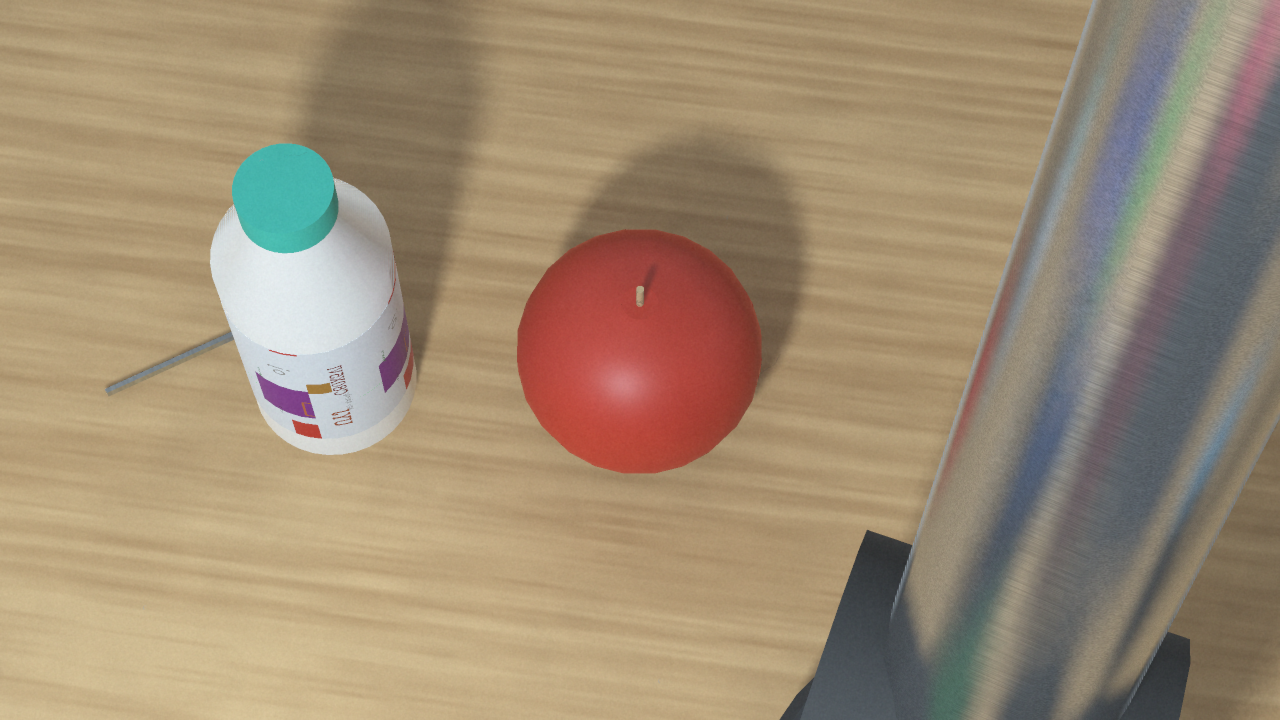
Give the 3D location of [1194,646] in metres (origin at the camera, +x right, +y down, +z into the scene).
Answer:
(0.184, 0.095, 0.801)

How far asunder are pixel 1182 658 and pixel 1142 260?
0.718 ft

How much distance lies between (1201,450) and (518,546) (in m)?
0.359

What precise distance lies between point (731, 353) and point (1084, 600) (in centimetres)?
24.9

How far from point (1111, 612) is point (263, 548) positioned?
0.354m

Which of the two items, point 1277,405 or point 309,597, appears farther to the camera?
point 309,597

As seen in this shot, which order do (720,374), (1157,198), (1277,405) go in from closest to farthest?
(1157,198) → (1277,405) → (720,374)

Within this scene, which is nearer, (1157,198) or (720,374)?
(1157,198)

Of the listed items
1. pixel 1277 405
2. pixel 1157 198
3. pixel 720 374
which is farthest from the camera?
pixel 720 374

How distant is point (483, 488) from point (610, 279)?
96 millimetres

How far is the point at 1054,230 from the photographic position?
0.471 m

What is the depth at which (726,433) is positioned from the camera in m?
0.793

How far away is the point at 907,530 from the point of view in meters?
0.817

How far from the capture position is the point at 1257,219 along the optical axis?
43.2cm

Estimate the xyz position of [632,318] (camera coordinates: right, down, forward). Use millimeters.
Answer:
(-2, -13, 765)

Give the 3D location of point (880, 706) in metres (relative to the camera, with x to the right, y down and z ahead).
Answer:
(0.063, 0.090, 0.627)

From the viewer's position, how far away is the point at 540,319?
779 mm

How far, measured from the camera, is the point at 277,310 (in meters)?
0.731

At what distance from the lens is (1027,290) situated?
1.606 feet

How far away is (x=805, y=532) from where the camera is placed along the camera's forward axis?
2.678 ft

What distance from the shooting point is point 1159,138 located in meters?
0.428

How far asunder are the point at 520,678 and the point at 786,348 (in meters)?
0.150
